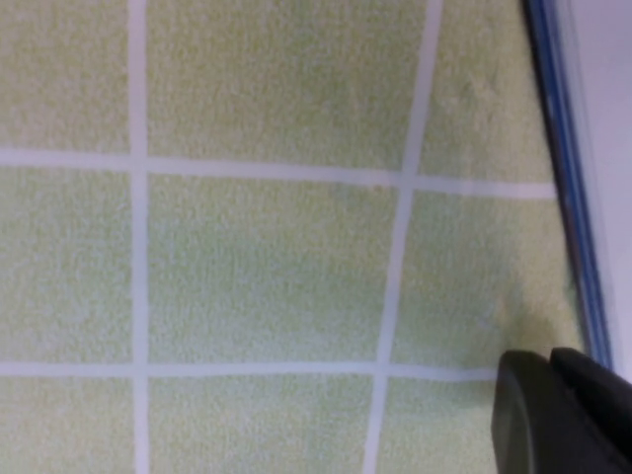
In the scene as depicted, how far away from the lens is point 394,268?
0.119 meters

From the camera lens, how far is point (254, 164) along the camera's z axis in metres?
0.109

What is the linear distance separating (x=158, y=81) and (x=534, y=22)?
6.7 cm

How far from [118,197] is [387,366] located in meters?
0.063

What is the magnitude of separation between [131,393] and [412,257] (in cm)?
6.2

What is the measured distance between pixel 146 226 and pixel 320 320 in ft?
0.126

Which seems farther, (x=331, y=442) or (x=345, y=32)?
(x=331, y=442)

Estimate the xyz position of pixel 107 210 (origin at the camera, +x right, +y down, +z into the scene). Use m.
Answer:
(-0.037, -0.006, 0.109)

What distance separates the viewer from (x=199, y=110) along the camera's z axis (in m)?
0.105

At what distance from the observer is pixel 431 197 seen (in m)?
0.116

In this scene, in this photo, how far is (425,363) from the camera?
0.124 m

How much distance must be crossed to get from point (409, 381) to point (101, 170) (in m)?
0.074

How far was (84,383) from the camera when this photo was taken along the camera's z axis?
4.67 inches

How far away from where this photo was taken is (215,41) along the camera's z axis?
0.335ft

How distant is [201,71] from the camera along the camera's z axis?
103mm

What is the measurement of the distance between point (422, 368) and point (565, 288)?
33 millimetres

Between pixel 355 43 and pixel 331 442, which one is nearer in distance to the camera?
pixel 355 43

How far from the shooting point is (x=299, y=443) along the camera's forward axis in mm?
130

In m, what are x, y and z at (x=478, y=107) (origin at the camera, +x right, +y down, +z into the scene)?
(0.031, -0.026, 0.113)

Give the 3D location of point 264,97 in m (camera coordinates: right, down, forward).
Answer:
(-0.009, -0.026, 0.105)
